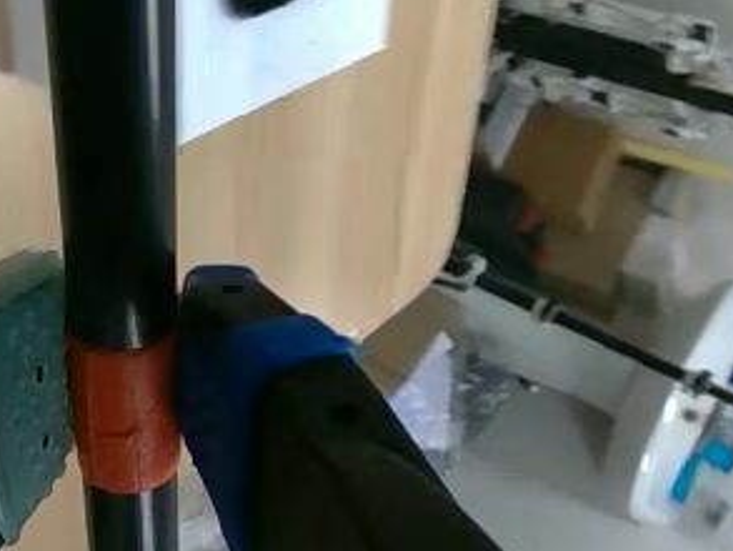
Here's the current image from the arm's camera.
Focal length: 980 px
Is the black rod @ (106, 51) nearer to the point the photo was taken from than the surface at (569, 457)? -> Yes
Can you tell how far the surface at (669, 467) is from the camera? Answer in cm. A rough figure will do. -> It's 234 centimeters away.
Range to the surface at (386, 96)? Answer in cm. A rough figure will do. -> Maybe 55 centimeters.
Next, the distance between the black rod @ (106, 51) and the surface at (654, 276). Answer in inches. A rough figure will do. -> ~96 inches
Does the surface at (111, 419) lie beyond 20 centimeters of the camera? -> No
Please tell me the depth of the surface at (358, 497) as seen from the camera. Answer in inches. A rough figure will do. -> That's 3 inches.
